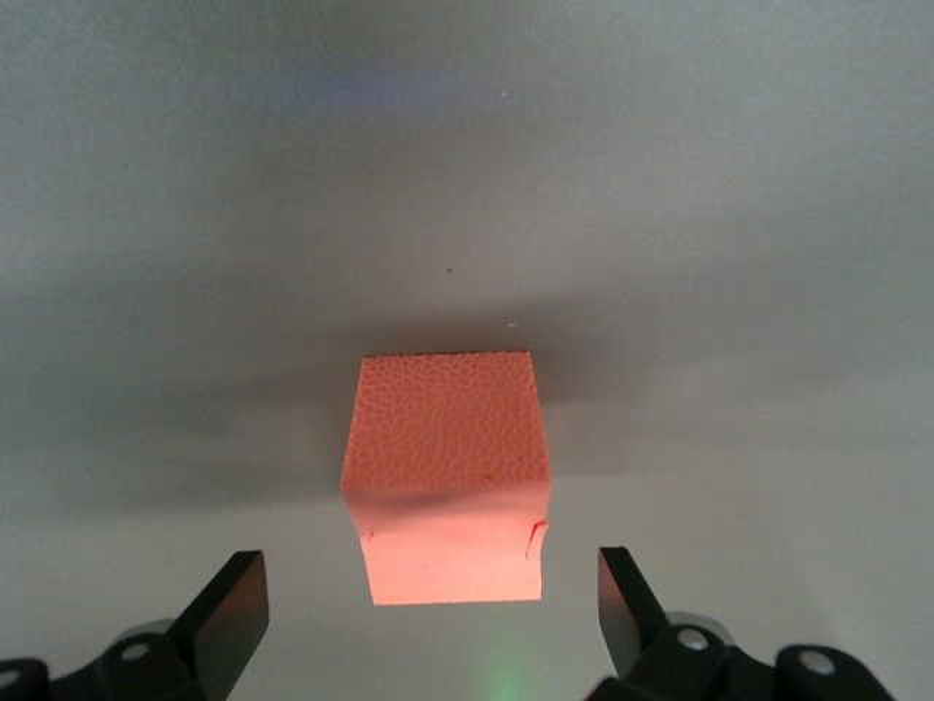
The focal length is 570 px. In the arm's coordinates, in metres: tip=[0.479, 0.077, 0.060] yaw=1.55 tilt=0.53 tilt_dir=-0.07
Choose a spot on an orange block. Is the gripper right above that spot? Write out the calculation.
Orange block: pixel (448, 473)
Spot straight below the gripper: (435, 525)
Offset right in the picture ≈ 0.004 m
Offset up in the picture ≈ 0.018 m
Picture right, in the arm's axes = (cos(yaw), sin(yaw)) = (cos(1.55), sin(1.55)) = (0.021, 1.000)
Picture up, in the arm's axes = (-sin(yaw), cos(yaw)) = (-1.000, 0.021)
Move = offset right * picture right + offset up * picture up = 0.004 * (0.021, 1.000) + 0.018 * (-1.000, 0.021) = (-0.018, 0.004) m
New position = tip + move = (0.479, 0.077) + (-0.018, 0.004) = (0.461, 0.081) m
Length of the move = sqrt((-0.018)^2 + 0.004^2) = 0.018 m
Lined up (within 0.02 m)? 0.018 < 0.02, so yes
